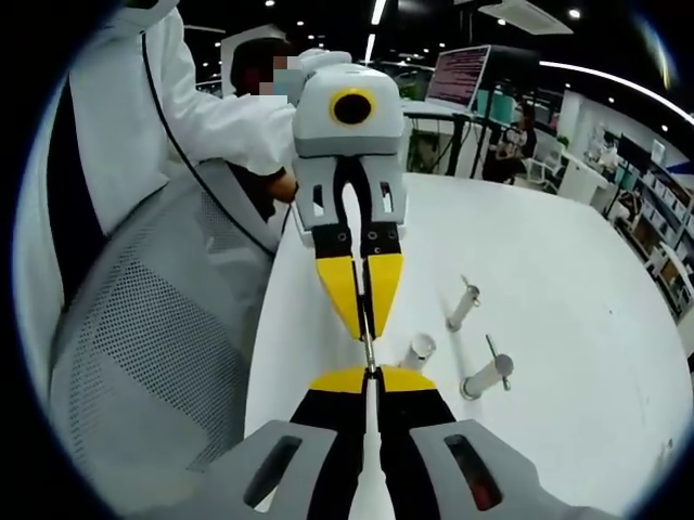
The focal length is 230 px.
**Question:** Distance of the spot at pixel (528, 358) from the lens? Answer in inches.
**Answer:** 8.0in

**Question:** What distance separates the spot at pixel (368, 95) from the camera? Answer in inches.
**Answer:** 4.2in

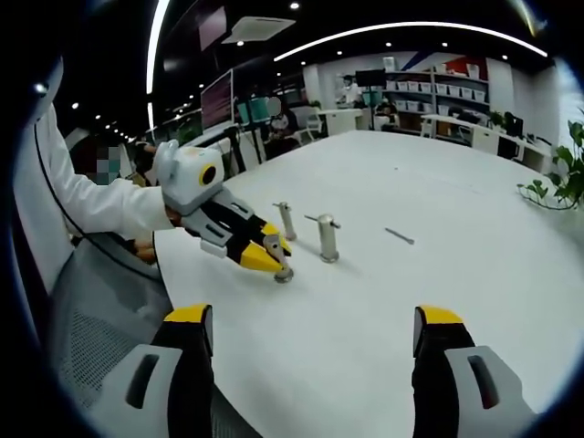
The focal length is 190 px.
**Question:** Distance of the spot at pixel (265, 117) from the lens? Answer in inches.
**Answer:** 68.9in

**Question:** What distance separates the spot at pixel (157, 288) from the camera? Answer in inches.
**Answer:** 10.2in

